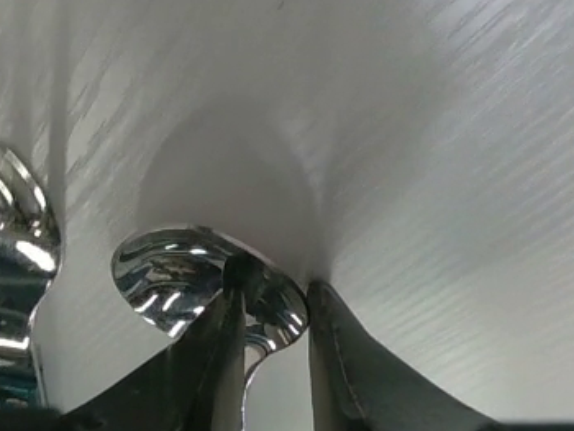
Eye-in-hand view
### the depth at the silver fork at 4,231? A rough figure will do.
13cm

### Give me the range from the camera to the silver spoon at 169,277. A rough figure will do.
14cm

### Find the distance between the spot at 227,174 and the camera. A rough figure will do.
12cm

